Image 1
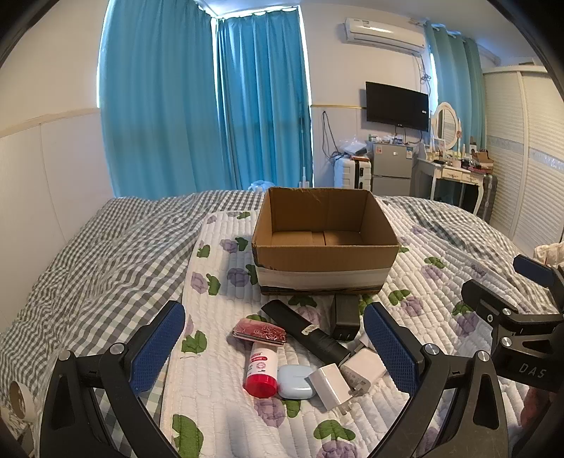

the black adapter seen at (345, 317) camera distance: 282 millimeters
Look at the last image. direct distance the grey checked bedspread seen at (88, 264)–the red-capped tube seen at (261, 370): 560 millimeters
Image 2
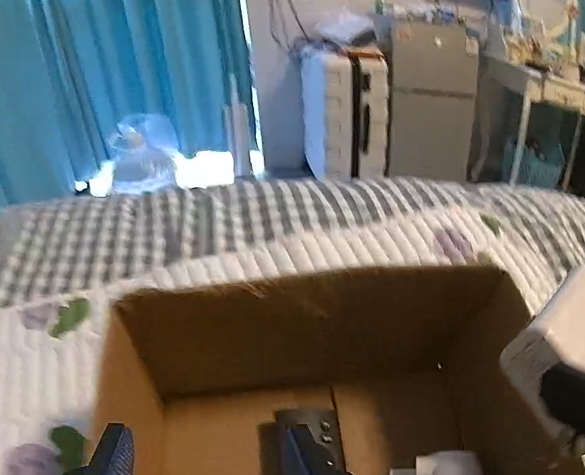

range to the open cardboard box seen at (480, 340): 240 millimeters
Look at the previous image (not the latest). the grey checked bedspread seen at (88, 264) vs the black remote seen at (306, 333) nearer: The black remote
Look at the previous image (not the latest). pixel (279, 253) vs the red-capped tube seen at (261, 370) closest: The red-capped tube seen at (261, 370)
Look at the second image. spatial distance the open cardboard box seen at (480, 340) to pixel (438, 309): 39 millimeters
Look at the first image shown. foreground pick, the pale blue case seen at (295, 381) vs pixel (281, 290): The pale blue case seen at (295, 381)
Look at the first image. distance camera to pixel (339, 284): 325 millimeters
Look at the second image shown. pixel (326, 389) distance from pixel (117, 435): 194 millimeters
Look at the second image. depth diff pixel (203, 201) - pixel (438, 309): 195 millimeters
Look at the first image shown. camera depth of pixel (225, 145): 2096 millimeters
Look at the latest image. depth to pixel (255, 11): 1720 millimeters
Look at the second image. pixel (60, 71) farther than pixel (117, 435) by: 1568 millimeters
